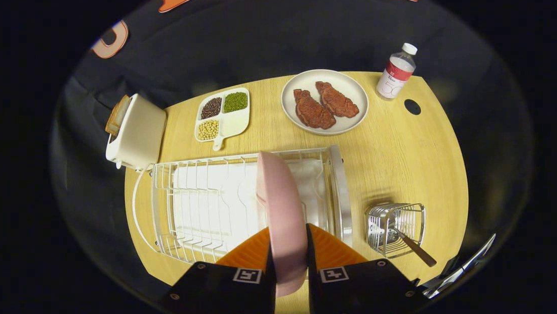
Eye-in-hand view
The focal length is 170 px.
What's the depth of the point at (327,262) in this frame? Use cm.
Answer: In this image, the depth of the point at (327,262) is roughly 7.6 cm.
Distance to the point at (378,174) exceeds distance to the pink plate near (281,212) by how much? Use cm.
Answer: Along the depth axis, the point at (378,174) lies beyond the pink plate near (281,212) by 17.7 cm.
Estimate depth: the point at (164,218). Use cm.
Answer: In this image, the depth of the point at (164,218) is roughly 33.0 cm.
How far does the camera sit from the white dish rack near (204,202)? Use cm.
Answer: The z-distance from the camera to the white dish rack near (204,202) is 32.1 cm.
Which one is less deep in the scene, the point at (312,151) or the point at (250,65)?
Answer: Of the point at (312,151) and the point at (250,65), the one in front from the camera's view is the point at (312,151).
